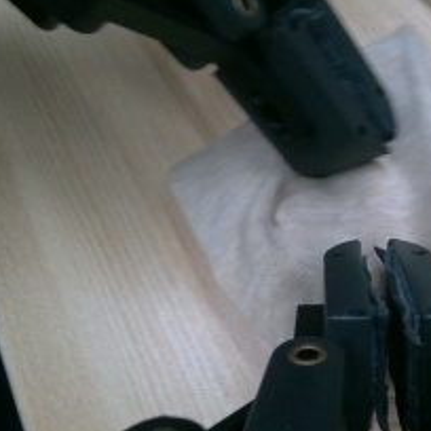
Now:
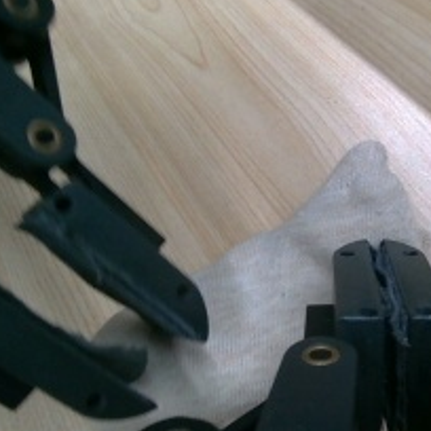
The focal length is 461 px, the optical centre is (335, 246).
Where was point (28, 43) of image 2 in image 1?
moved
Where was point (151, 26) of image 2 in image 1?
out of view
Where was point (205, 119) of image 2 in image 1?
hidden
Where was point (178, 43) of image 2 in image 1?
out of view
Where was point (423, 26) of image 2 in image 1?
out of view
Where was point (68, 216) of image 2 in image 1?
moved
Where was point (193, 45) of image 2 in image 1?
out of view
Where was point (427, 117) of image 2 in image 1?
out of view
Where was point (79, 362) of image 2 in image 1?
on the gripper
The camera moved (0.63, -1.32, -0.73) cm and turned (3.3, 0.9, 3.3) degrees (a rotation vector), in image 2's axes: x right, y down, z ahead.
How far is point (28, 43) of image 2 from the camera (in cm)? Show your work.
In image 1: it moved, so can't triangulate
Depth ≈ 8.8 cm
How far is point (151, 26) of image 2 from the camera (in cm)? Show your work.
In image 1: out of view, so can't triangulate
Depth ≈ 20.9 cm
